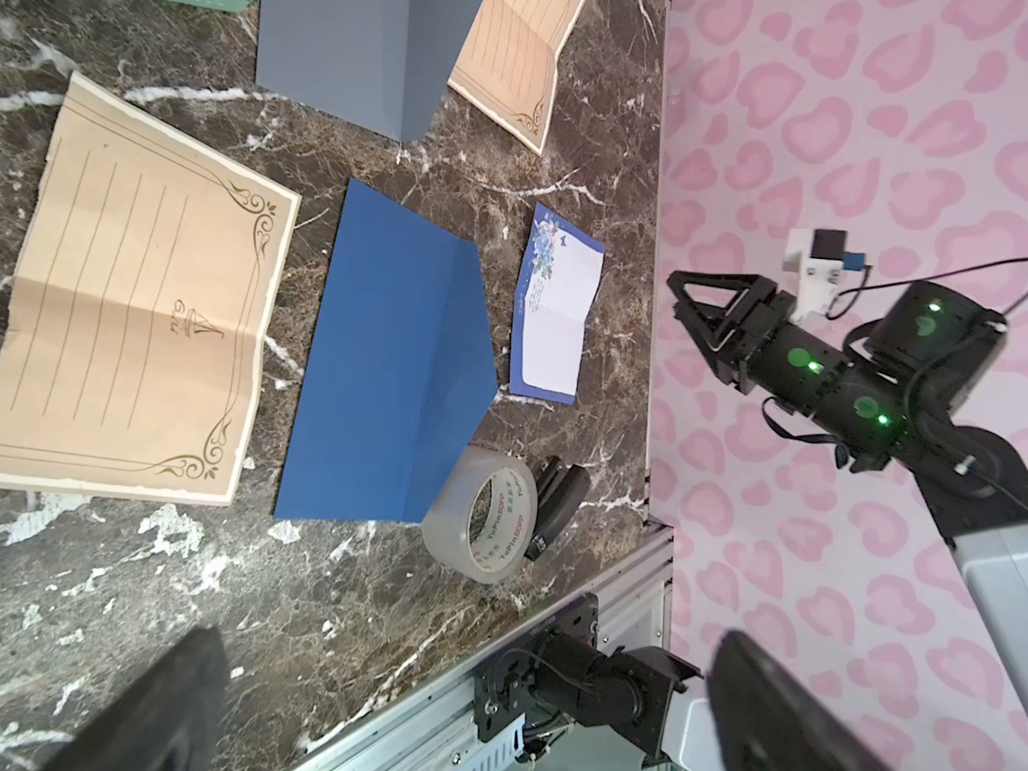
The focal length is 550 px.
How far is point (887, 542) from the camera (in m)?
0.63
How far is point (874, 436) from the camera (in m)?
0.40
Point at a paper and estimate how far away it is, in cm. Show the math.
Position in the image: (120, 404)
Edge pixels: (94, 493), (191, 138)
Apparent size = √((191 - 94)² + (493 - 138)²) = 368 px
Actual size ≈ 18.2 cm
Distance from the camera = focal length · actual size / apparent size = 550 · 18.2 / 368 = 27.2 cm
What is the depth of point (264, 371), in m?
0.34
